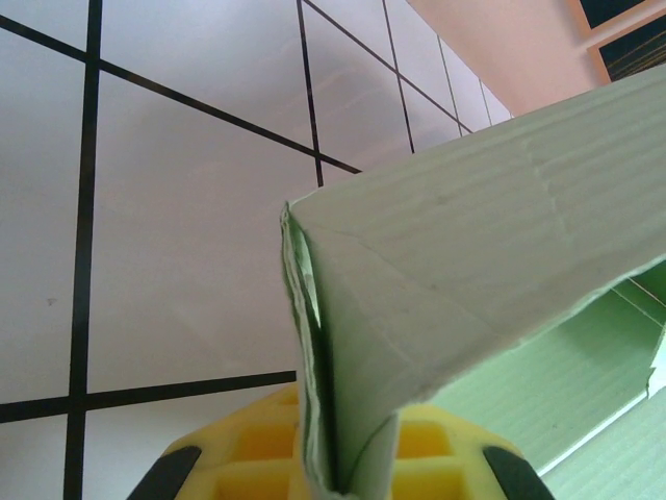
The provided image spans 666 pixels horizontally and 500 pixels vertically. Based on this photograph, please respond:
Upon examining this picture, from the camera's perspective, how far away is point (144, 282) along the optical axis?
0.119 metres

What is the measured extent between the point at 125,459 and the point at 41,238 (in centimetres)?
6.0

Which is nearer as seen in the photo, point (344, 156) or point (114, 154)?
point (114, 154)

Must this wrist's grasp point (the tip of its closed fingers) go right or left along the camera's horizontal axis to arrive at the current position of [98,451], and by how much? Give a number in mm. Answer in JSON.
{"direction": "left", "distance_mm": 58}

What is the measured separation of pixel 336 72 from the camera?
0.234 m

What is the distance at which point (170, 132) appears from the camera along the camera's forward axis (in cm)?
14.0

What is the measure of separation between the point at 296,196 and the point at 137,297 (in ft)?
0.274

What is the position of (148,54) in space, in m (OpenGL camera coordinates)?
(-0.064, 0.069, -0.142)

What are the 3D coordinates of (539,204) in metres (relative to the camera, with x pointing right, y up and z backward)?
(0.044, 0.010, -0.086)

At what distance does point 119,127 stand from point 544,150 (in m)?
0.122

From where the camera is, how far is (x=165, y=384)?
0.116m

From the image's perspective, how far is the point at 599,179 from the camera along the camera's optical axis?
0.300 feet

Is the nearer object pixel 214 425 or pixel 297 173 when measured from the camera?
pixel 214 425

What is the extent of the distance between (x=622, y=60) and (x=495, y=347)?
635mm

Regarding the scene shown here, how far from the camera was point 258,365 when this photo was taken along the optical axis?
14.1 centimetres

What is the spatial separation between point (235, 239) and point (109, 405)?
6.6 cm

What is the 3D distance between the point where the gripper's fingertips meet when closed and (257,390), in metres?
0.053

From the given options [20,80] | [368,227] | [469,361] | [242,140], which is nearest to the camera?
[469,361]

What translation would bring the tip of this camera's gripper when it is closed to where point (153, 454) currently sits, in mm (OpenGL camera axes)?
(-49, -20, -15)

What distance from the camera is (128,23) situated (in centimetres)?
13.9

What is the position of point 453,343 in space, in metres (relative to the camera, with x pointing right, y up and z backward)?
(0.019, -0.014, -0.064)

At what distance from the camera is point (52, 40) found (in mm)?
118

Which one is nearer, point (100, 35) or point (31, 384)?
point (31, 384)

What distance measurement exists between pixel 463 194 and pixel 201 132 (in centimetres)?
10.3

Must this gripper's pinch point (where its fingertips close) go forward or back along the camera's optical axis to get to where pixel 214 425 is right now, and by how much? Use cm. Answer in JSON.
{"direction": "back", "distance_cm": 2.3}

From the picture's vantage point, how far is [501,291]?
0.071m

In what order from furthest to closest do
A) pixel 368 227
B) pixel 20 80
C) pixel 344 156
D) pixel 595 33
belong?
1. pixel 595 33
2. pixel 344 156
3. pixel 20 80
4. pixel 368 227
